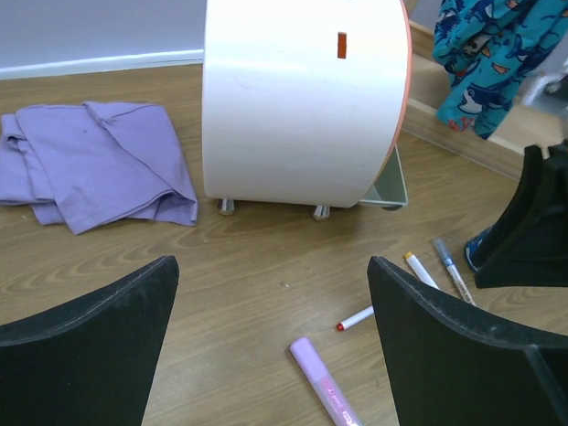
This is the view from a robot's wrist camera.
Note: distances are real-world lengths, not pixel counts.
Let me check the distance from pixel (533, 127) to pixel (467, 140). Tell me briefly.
Looks like 21.0 centimeters.
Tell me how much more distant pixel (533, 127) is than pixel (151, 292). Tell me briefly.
Around 55.3 centimeters, I think.
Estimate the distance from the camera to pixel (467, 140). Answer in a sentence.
The camera is 57.5 centimeters from pixel (467, 140).
